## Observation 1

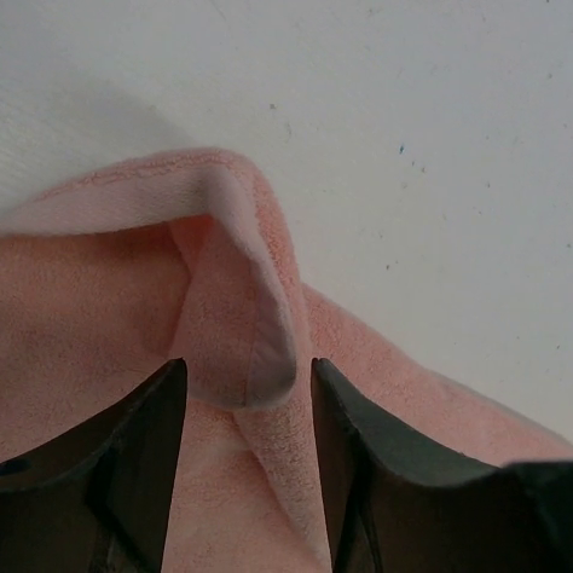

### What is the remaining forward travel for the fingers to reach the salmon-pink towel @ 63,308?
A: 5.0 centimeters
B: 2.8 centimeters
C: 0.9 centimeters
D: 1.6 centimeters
B: 2.8 centimeters

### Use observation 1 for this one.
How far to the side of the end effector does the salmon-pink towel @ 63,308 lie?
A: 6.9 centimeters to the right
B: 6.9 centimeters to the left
B: 6.9 centimeters to the left

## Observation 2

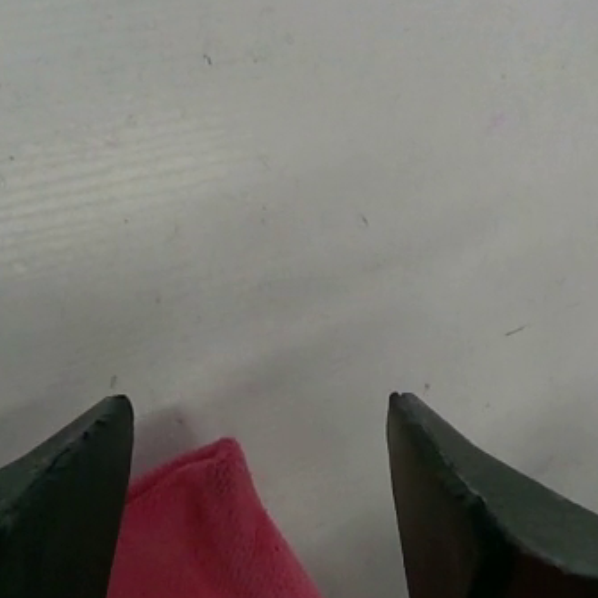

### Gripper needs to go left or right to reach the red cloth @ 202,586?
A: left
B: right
A: left

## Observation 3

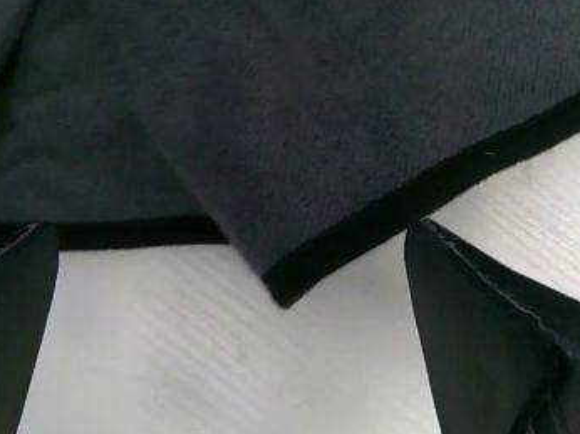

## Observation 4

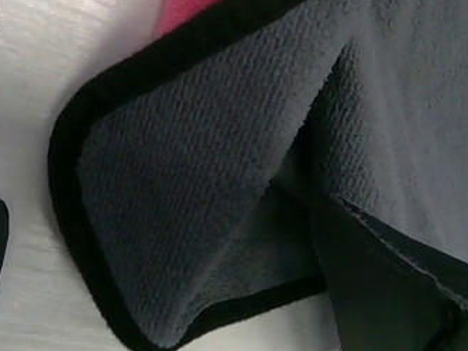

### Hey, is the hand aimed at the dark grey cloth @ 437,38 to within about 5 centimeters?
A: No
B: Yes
A: No

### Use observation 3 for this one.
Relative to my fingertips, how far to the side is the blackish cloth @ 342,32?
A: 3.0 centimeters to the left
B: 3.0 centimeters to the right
B: 3.0 centimeters to the right

